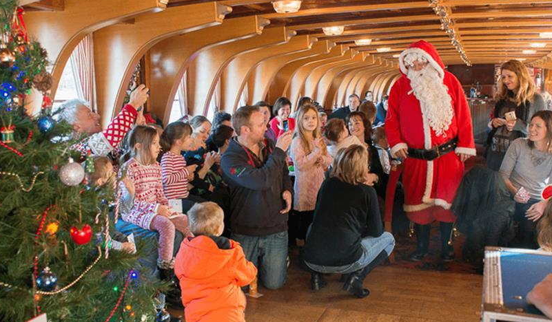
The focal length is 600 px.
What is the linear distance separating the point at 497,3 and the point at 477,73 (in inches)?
830

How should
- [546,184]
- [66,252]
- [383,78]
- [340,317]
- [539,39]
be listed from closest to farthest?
[66,252] → [340,317] → [546,184] → [539,39] → [383,78]

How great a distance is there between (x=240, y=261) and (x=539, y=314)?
1.66 metres

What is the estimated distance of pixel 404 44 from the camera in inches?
452

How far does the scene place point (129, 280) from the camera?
8.10 ft

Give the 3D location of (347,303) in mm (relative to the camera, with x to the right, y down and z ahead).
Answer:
(470, 937, 3938)

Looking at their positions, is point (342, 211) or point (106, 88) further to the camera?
point (106, 88)

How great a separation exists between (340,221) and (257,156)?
0.71m

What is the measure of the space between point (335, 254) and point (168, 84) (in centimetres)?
333

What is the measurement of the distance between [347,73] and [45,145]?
1507 cm

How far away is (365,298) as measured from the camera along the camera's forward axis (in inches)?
159

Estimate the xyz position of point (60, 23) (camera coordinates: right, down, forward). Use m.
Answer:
(-1.68, -1.07, 4.62)

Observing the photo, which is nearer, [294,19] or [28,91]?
[28,91]

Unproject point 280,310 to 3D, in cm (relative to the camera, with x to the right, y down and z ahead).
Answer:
(3, 95, 381)

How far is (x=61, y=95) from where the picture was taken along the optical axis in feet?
19.2

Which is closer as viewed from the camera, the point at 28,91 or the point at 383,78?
the point at 28,91

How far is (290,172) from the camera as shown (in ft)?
17.5

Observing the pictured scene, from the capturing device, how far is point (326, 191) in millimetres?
4058

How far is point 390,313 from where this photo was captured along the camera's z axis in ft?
12.2

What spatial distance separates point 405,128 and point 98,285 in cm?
317

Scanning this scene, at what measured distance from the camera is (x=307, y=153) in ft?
15.8

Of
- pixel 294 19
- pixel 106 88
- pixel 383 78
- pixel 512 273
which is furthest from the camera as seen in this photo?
pixel 383 78

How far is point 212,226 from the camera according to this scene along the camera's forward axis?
3010 millimetres
